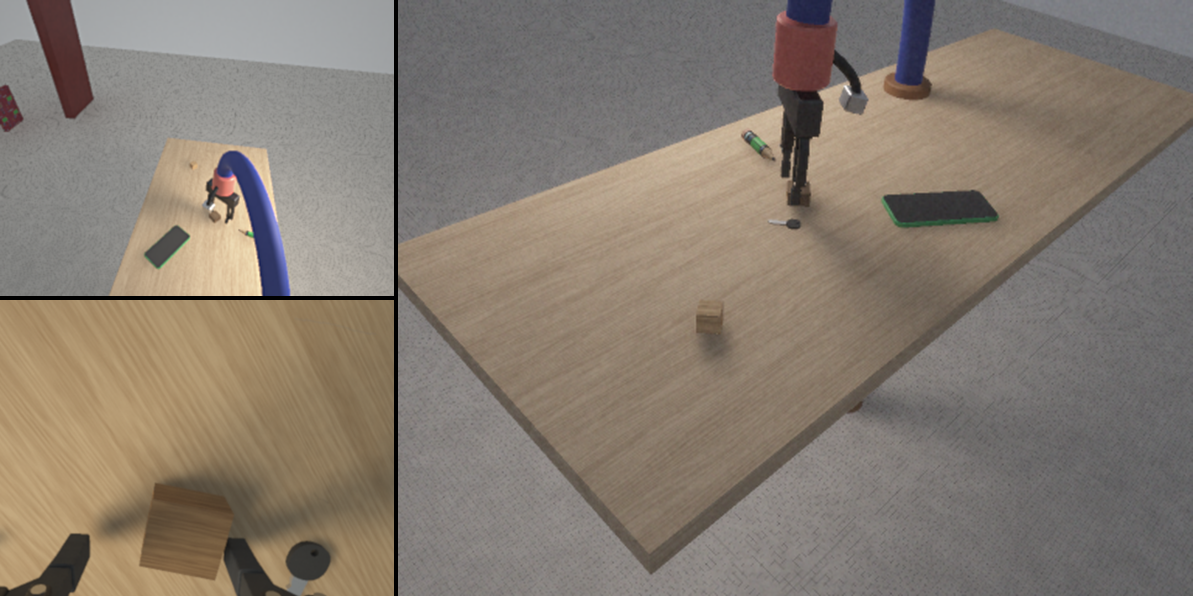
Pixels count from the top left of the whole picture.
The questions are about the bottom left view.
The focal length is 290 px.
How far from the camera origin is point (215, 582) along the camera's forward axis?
14.6cm

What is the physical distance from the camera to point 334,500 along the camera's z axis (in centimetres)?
14.3

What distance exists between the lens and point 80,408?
0.121m

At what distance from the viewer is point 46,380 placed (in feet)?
0.386

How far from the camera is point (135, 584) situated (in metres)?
0.141

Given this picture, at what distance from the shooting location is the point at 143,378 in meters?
0.122

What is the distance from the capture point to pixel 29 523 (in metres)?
0.129

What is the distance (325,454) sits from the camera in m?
0.138

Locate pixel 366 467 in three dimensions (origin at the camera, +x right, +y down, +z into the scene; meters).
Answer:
(0.075, 0.009, 0.141)

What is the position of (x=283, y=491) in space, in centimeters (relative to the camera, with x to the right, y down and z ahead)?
(3.9, 2.1, 13.9)
